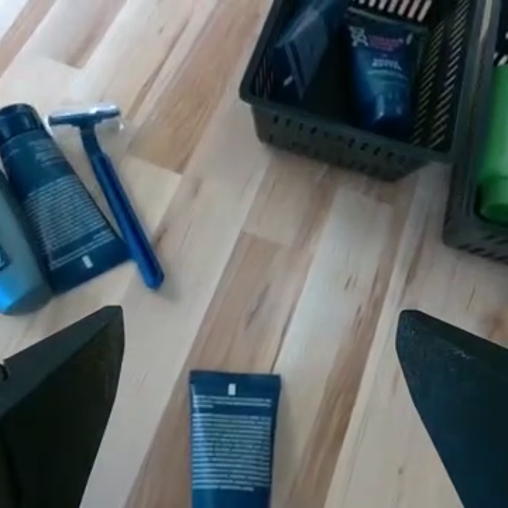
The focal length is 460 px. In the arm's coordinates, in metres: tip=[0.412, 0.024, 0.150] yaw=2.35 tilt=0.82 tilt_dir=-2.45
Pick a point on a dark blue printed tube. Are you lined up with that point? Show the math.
Dark blue printed tube: at (234, 400)
Where the gripper would land if it went straight down: (219, 411)
Error right in the picture ≈ 0.007 m
Error up in the picture ≈ 0.006 m
Picture right, in the arm's axes = (cos(yaw), sin(yaw)) = (cos(2.35), sin(2.35)) = (-0.703, 0.711)
Picture up, in the arm's axes = (-sin(yaw), cos(yaw)) = (-0.711, -0.703)
Move = error right × picture right + error up × picture up = 0.007 × (-0.703, 0.711) + 0.006 × (-0.711, -0.703) = (-0.009, 0.001) m
Goal = tip + move = (0.412, 0.024) + (-0.009, 0.001) = (0.403, 0.025) m
Length of the move = √((-0.009)² + 0.001²) = 0.009 m
Lined up (within 0.02 m)? 0.009 < 0.02, so yes
